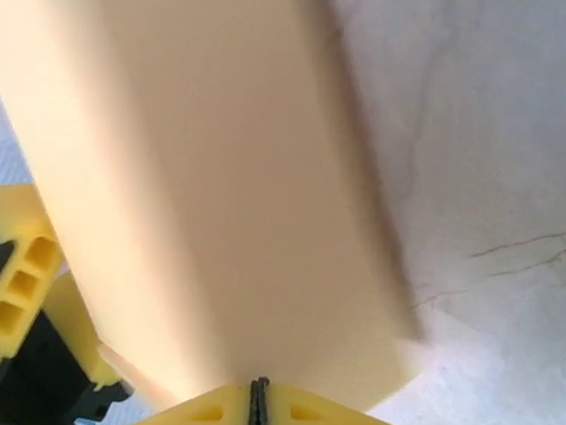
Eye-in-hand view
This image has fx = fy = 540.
> Depth to the tall block near (173, 137), please. Measure in mm. Digits only.
93
> How far does the surface at (529, 57) lie from the point of view of this shot in mm? Digits only.
77
> From the camera's point of view, is the surface at (463, 10) or the surface at (450, 282) farther away?
surface at (450, 282)
> Say the depth of the surface at (137, 46). Measure in mm. Digits only.
89
